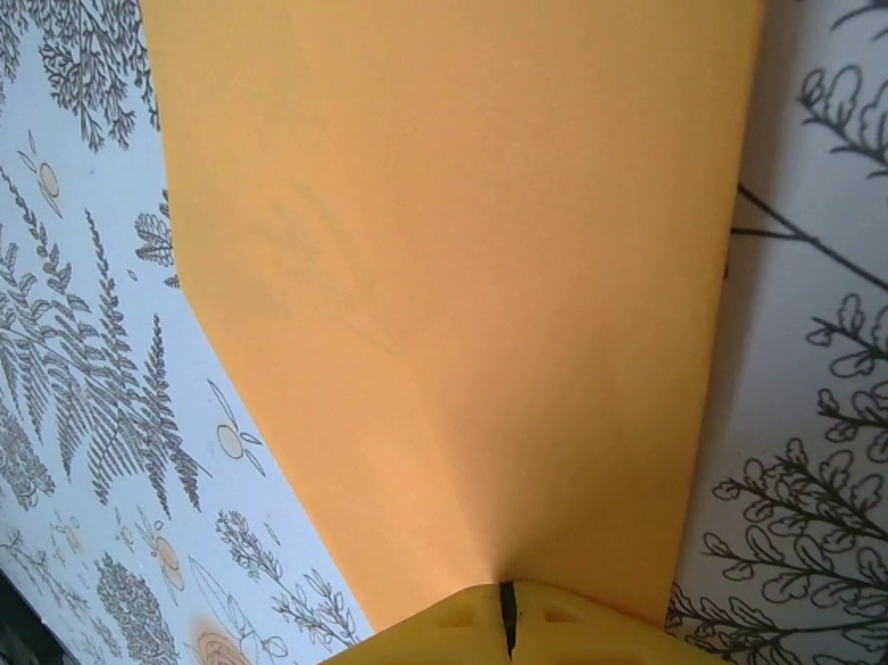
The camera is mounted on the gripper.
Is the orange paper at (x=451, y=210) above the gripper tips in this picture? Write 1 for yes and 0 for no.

1

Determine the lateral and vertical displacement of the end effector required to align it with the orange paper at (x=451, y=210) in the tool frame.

0.7 centimeters left and 5.9 centimeters up

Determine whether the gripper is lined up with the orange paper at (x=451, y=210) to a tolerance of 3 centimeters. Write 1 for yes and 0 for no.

0

